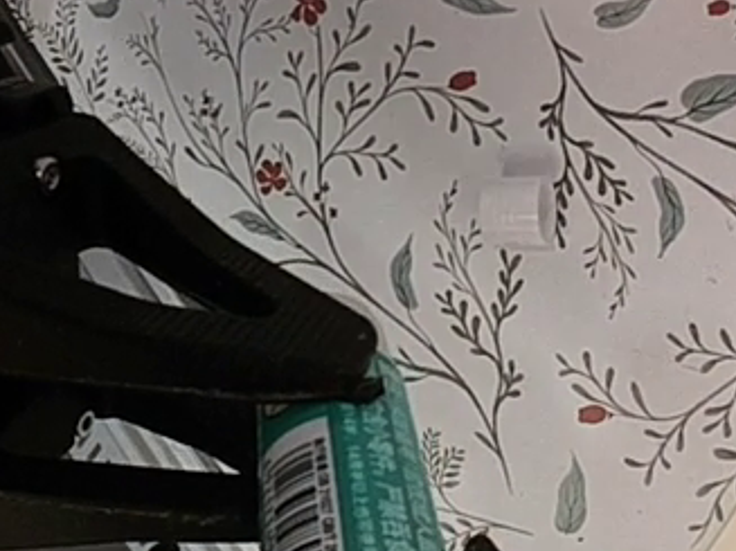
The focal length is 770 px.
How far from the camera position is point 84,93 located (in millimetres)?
394

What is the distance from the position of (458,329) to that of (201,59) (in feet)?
0.581

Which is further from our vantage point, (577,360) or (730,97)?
(577,360)

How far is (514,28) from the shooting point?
273mm

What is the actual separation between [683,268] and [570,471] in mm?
83

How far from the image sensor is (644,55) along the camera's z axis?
0.250 m

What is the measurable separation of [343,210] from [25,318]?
8.66 inches

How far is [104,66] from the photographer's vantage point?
0.384 m

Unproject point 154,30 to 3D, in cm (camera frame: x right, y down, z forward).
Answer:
(-10.8, -12.3, 36.5)

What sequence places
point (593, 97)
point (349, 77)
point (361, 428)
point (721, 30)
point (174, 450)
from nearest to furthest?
point (361, 428) → point (721, 30) → point (593, 97) → point (349, 77) → point (174, 450)

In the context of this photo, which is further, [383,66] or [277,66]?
[277,66]

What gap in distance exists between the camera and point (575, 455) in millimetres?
270

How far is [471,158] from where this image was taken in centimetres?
28.5

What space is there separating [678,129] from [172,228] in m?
0.188

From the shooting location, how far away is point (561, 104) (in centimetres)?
26.6

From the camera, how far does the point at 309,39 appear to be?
12.52 inches

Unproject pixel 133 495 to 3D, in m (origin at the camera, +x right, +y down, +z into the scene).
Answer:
(-0.036, 0.036, 0.115)
